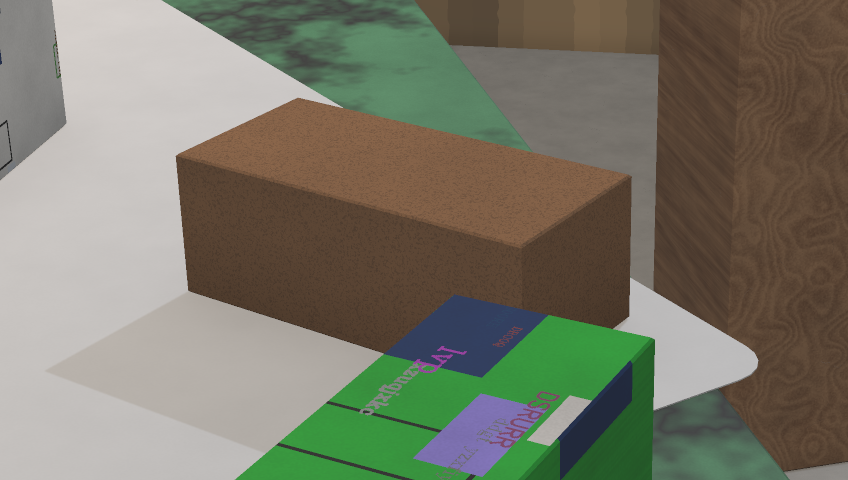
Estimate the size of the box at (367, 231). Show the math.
Physical size ≈ 17.1 cm
Endpoints: (179, 187), (629, 292)
Size in pixels = √((629 − 179)² + (292 − 187)²) = 462 px
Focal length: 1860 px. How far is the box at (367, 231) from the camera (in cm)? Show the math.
Distance from the camera = focal length × physical size ÷ size in pixels = 1860 × 17.1 ÷ 462 = 68.8 cm
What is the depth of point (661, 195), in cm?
221.2
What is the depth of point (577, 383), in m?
0.484
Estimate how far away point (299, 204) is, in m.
0.662
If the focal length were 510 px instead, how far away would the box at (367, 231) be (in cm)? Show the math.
Distance from the camera = focal length × physical size ÷ size in pixels = 510 × 17.1 ÷ 462 = 18.9 cm
